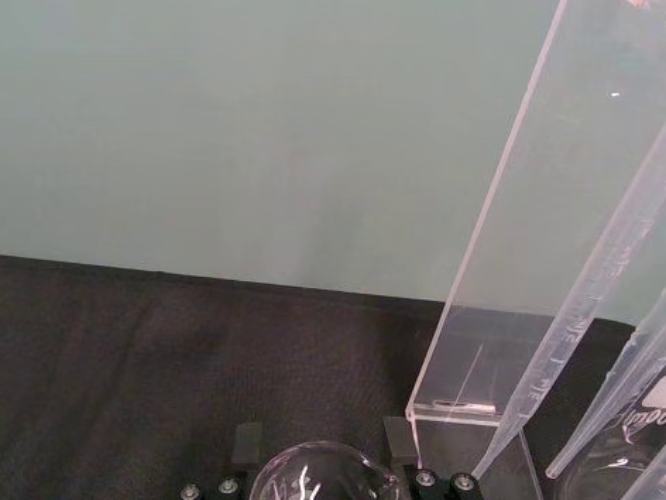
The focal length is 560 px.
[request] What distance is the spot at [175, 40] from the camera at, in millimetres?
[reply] 484 millimetres
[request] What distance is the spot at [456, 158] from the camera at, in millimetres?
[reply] 567 millimetres
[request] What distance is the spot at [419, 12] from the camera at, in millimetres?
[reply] 469 millimetres
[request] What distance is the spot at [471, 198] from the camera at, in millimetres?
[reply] 600 millimetres
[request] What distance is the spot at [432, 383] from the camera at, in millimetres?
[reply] 254 millimetres
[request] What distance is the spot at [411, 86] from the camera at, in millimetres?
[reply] 515 millimetres
